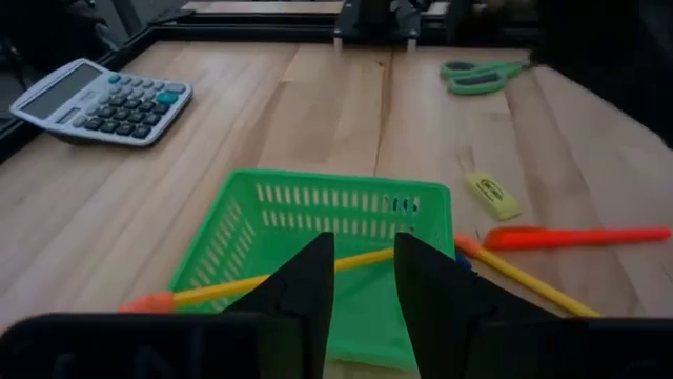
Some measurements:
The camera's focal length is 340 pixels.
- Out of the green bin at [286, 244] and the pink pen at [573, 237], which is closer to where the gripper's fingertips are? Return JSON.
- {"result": "green bin"}
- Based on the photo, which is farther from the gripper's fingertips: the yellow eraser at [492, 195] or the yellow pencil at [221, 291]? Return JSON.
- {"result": "yellow eraser"}
